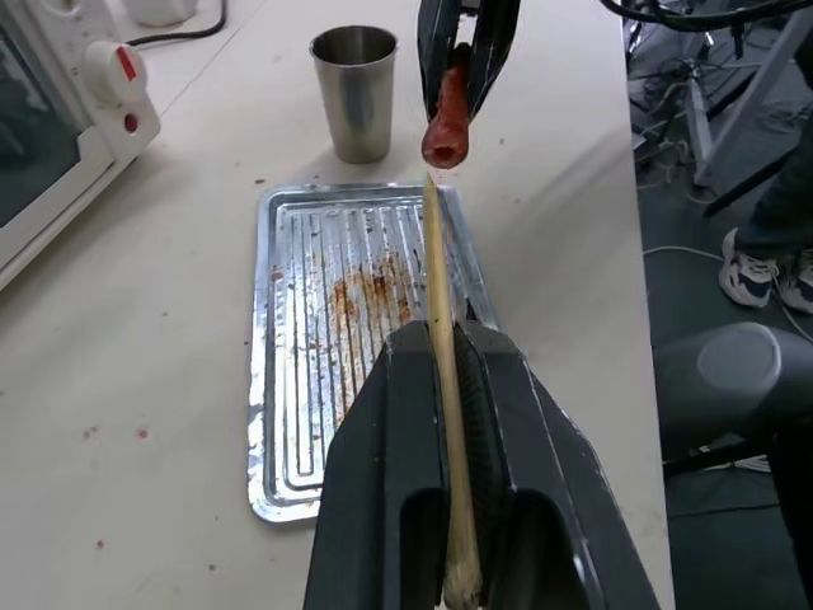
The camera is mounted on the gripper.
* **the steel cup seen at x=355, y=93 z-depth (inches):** 13.6
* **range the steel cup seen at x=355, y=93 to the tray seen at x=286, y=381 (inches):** 8.1
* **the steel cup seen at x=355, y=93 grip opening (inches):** 2.0
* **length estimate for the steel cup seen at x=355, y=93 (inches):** 3.9
